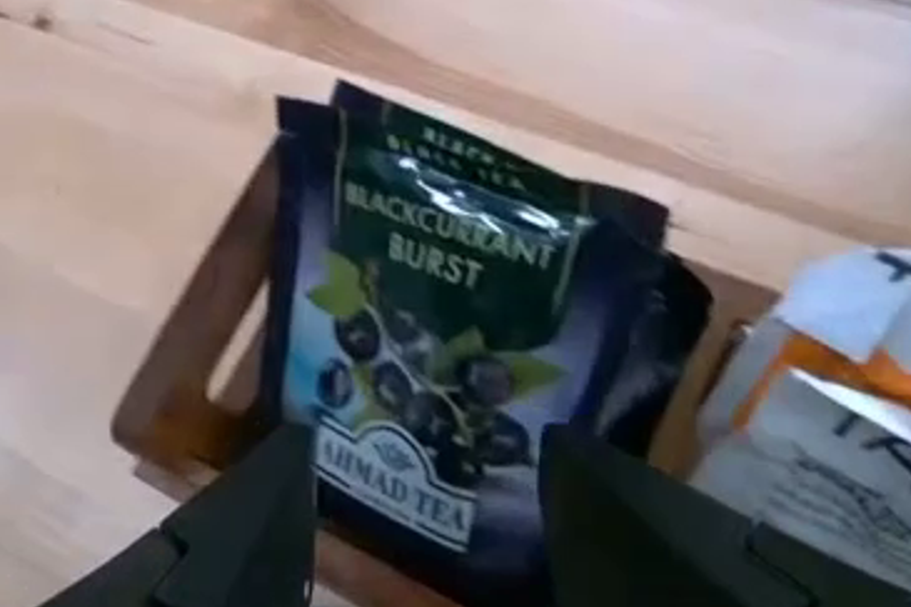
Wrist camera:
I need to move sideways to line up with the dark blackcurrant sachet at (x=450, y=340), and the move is 0.004 meters right.
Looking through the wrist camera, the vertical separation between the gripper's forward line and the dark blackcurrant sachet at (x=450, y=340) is 0.008 meters up.
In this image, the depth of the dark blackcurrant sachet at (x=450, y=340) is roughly 0.127 meters.
